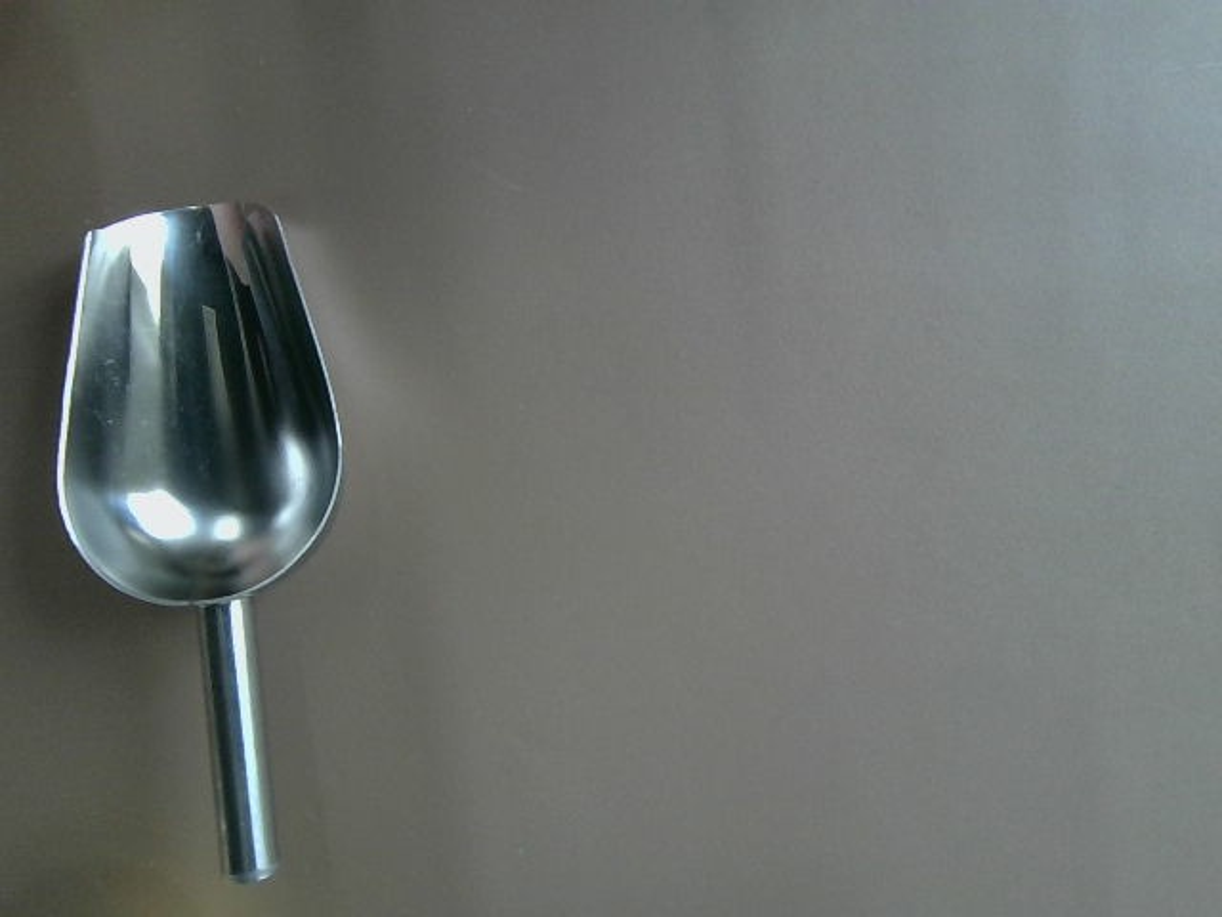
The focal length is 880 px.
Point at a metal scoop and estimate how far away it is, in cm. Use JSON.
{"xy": [197, 430], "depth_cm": 31.9}
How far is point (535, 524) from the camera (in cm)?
34.7
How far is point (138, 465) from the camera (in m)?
0.313
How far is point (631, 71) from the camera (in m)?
0.336
